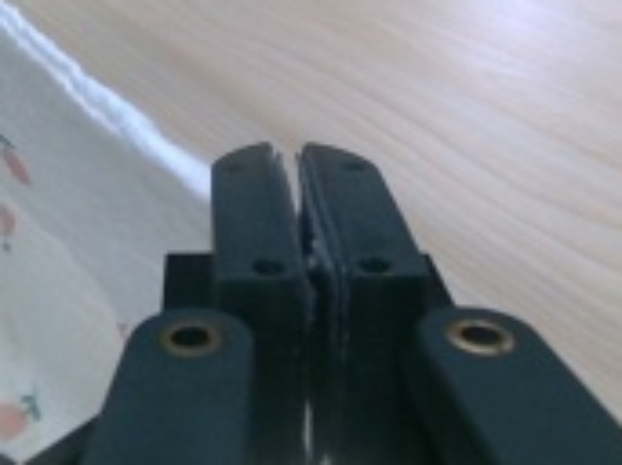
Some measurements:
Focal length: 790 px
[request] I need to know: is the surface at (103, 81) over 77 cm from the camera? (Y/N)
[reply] N
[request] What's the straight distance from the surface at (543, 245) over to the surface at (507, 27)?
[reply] 15.2 cm
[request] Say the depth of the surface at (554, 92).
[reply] 40.0 cm
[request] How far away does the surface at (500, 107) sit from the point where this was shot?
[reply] 39.8 cm
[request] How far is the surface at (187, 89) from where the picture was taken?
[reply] 44.3 cm
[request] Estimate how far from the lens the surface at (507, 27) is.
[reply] 43.7 cm
